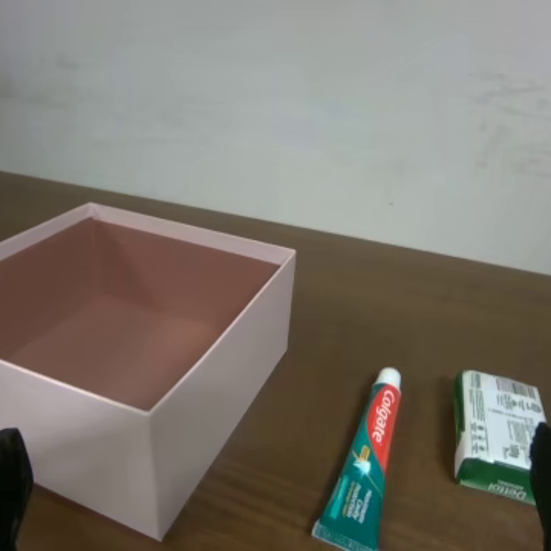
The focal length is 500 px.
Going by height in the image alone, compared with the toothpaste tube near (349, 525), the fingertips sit higher.
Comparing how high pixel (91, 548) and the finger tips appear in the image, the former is lower.
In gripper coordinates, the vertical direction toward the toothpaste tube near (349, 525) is down.
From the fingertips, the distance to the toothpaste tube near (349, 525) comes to 20.1 cm.
